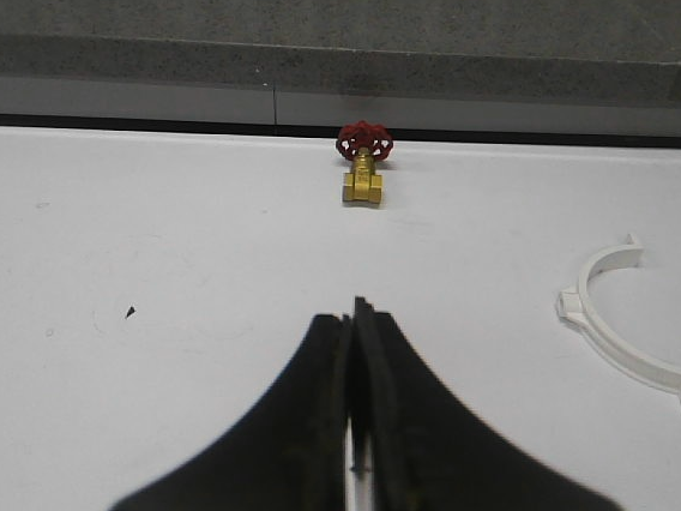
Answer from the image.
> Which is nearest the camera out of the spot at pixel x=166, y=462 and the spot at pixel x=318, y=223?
the spot at pixel x=166, y=462
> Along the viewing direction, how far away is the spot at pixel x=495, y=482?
about 6.4 centimeters
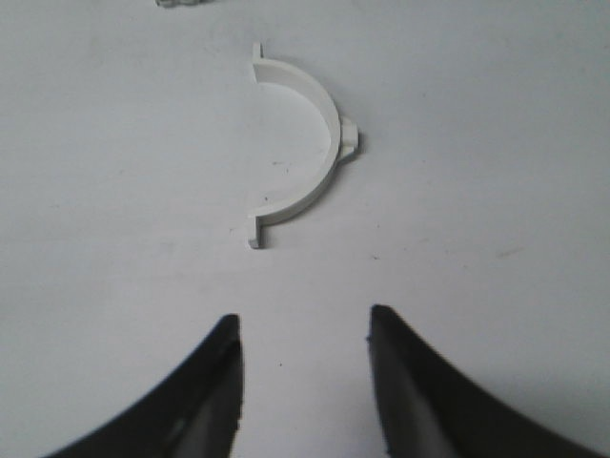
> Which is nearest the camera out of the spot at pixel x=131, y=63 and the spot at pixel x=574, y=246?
the spot at pixel x=574, y=246
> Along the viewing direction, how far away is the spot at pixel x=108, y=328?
about 29.5 centimeters
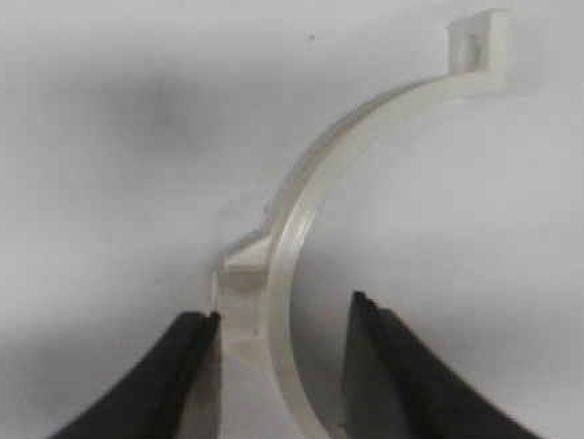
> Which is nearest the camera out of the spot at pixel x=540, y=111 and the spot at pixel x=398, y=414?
the spot at pixel x=398, y=414
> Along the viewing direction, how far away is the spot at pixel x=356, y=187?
about 18.4 centimeters
